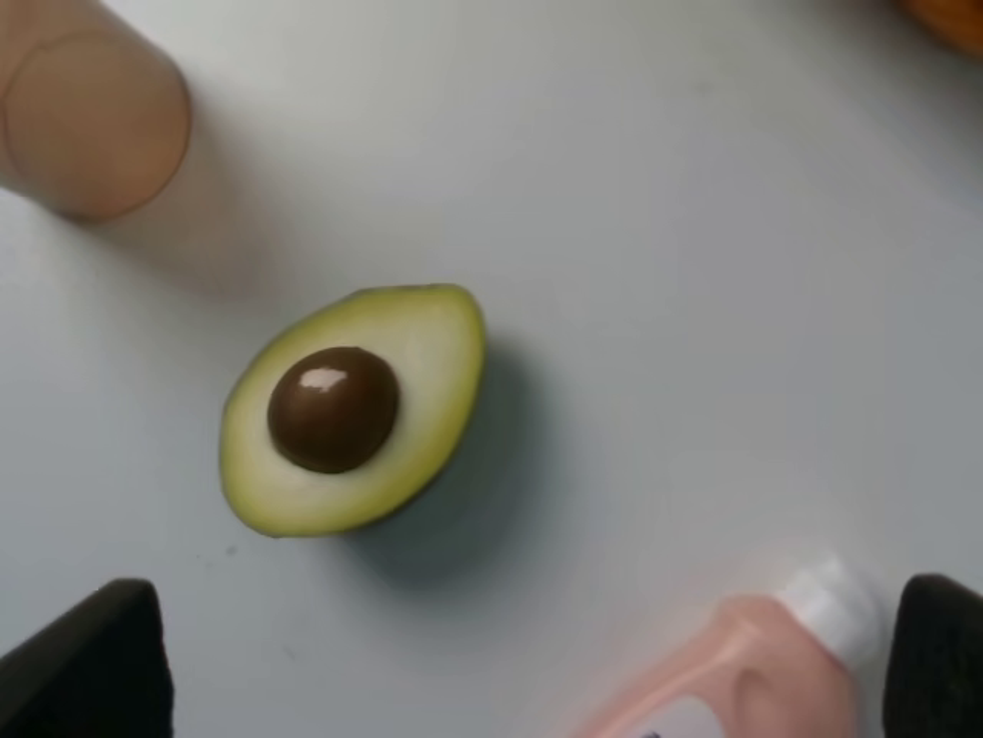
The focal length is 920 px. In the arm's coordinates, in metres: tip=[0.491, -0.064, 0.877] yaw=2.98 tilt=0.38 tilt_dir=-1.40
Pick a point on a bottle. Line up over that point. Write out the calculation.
Bottle: at (739, 677)
Going straight down, the gripper lands at: (571, 458)
Error right in the image ≈ 0.045 m
Error up in the image ≈ -0.053 m
Image right, in the arm's axes = (cos(yaw), sin(yaw)) = (cos(2.98), sin(2.98)) = (-0.987, 0.161)
Image up, in the arm's axes = (-sin(yaw), cos(yaw)) = (-0.161, -0.987)
Move = error right × image right + error up × image up = 0.045 × (-0.987, 0.161) + (-0.053) × (-0.161, -0.987) = (-0.036, 0.060) m
New position = tip + move = (0.491, -0.064) + (-0.036, 0.060) = (0.455, -0.004) m
Length of the move = √((-0.036)² + 0.060²) = 0.070 m
Lined up before the move (within 0.02 m)? 0.070 ≥ 0.02, so no
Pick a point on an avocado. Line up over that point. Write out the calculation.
Avocado: at (352, 408)
Going straight down, the gripper lands at: (571, 458)
Error right in the image ≈ -0.054 m
Error up in the image ≈ 0.019 m
Image right, in the arm's axes = (cos(yaw), sin(yaw)) = (cos(2.98), sin(2.98)) = (-0.987, 0.161)
Image up, in the arm's axes = (-sin(yaw), cos(yaw)) = (-0.161, -0.987)
Move = error right × image right + error up × image up = -0.054 × (-0.987, 0.161) + 0.019 × (-0.161, -0.987) = (0.050, -0.027) m
New position = tip + move = (0.491, -0.064) + (0.050, -0.027) = (0.541, -0.091) m
Length of the move = √(0.050² + (-0.027)²) = 0.057 m
Lined up before the move (within 0.02 m)? 0.057 ≥ 0.02, so no
